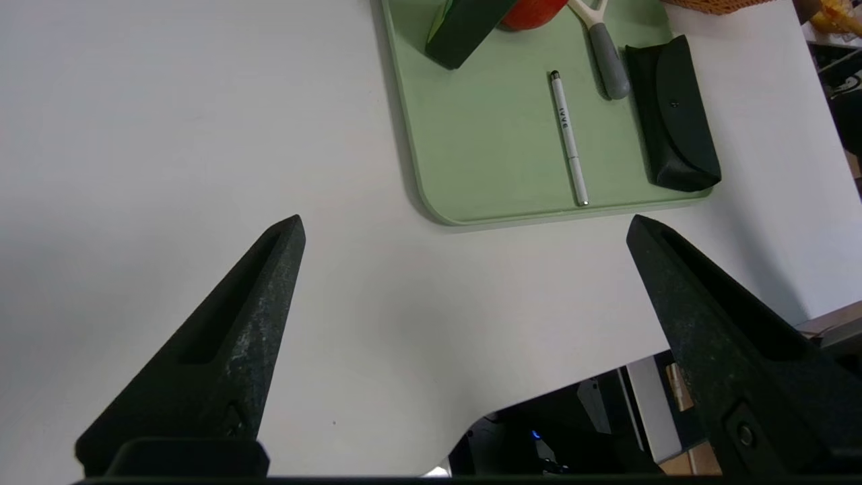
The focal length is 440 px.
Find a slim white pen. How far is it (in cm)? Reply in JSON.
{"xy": [564, 118], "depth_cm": 41.5}
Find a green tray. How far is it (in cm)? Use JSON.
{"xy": [480, 115], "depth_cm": 37.9}
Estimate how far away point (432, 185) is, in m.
0.343
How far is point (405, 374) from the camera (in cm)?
30.7
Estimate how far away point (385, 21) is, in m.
0.354
